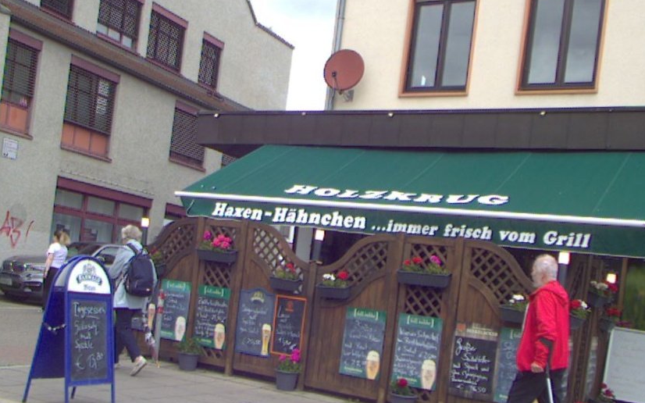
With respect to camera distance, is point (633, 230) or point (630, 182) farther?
point (630, 182)

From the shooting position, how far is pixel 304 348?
8.95m

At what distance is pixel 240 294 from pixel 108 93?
1506cm

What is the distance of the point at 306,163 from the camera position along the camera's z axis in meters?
11.1

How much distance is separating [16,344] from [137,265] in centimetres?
288

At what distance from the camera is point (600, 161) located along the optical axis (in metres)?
9.62

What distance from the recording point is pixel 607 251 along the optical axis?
25.5 feet

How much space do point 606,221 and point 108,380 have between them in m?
4.97

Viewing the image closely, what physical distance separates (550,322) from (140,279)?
15.0 feet

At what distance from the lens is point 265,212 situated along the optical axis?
959 centimetres

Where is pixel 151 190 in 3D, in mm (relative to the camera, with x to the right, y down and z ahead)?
(-5413, -306, 24128)

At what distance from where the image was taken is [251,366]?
926 centimetres

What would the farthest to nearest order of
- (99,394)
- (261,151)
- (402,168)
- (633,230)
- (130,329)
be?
(261,151) > (402,168) > (130,329) > (633,230) > (99,394)

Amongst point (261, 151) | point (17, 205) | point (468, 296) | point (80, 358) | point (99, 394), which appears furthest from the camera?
point (17, 205)

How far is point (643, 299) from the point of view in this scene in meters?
11.3

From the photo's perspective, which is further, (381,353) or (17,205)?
(17,205)

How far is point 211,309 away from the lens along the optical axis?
9.64 meters

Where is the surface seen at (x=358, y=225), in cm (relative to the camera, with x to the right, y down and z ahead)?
(41, 28, 903)

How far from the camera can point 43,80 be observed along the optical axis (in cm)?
2019

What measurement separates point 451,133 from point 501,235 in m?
2.86

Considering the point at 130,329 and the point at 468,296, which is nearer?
the point at 468,296

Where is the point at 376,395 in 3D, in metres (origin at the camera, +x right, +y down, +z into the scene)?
(0.59, 2.07, 8.45)

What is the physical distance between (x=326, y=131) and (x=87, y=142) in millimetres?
12284
